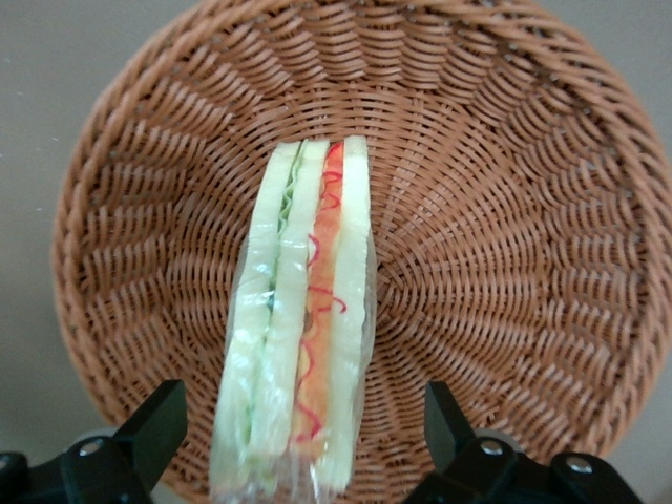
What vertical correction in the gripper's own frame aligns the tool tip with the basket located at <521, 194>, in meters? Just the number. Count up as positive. 0.076
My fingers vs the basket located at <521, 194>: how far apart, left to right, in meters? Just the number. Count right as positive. 0.111
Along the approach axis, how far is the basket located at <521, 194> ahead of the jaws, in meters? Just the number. 0.068
